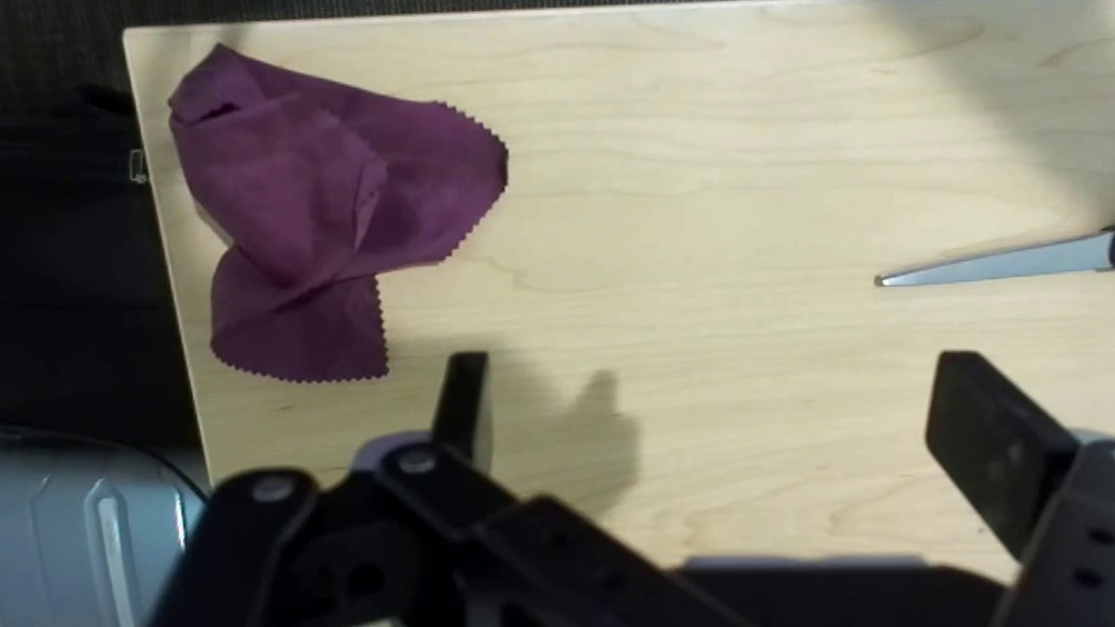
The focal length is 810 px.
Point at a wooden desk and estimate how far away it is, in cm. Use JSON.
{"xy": [692, 123], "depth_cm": 31.7}
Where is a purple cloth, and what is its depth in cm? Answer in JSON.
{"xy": [293, 201], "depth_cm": 27.4}
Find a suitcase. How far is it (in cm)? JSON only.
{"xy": [60, 556], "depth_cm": 95.3}
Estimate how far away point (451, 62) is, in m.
0.304
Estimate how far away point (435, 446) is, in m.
0.121
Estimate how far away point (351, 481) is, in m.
0.121
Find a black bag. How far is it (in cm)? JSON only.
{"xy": [13, 279], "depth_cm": 84.9}
